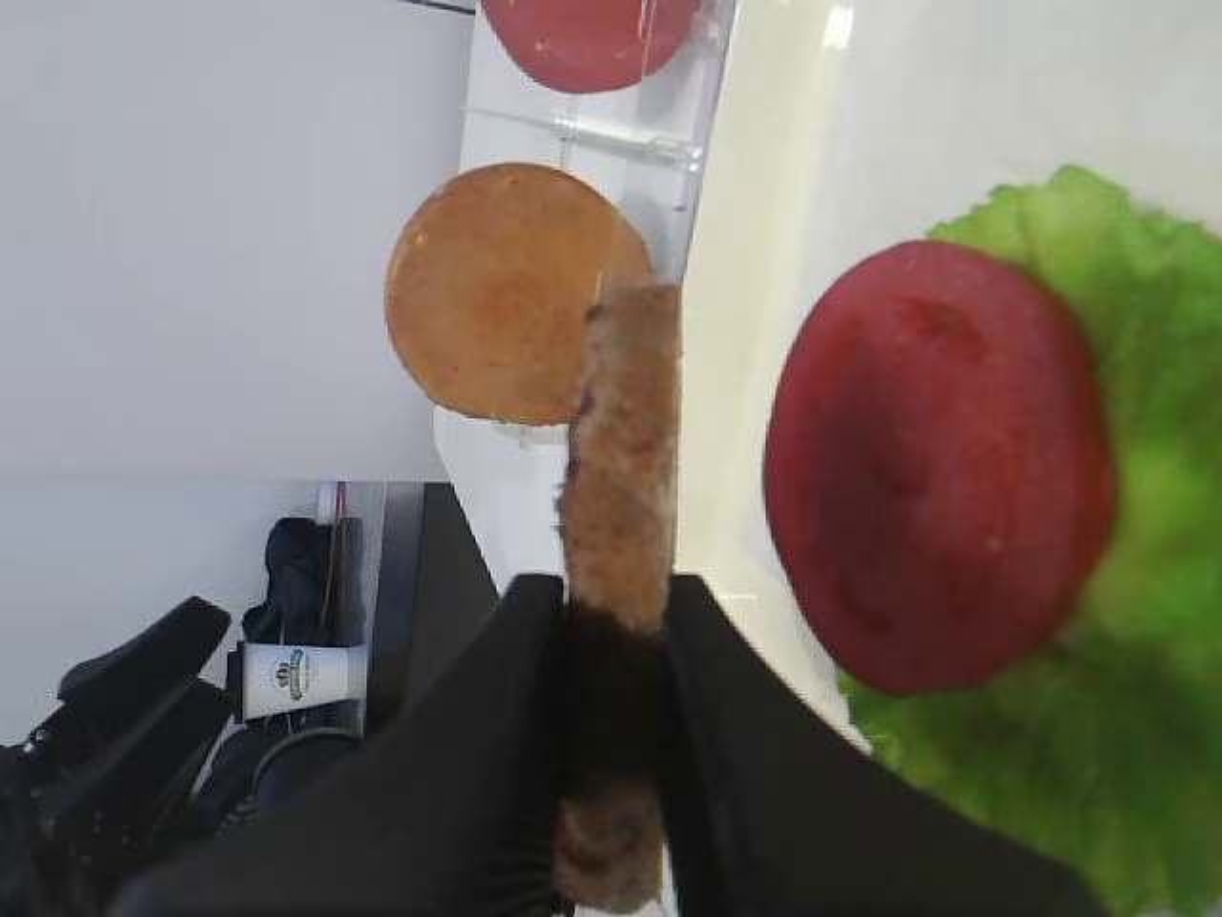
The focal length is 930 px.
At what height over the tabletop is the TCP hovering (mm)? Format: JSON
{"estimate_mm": 93}
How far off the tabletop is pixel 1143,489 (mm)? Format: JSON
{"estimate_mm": 20}
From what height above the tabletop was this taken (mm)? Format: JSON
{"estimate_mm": 141}
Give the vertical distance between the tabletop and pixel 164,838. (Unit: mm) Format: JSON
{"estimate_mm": 155}
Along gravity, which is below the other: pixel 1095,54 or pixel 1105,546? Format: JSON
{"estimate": "pixel 1095,54"}
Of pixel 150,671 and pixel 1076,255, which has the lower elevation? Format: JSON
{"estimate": "pixel 1076,255"}
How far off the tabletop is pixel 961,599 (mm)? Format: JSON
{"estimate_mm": 27}
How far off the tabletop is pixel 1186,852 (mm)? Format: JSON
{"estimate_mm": 20}
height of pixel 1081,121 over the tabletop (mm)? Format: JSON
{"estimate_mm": 0}
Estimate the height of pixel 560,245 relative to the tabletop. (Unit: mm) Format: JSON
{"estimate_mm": 36}
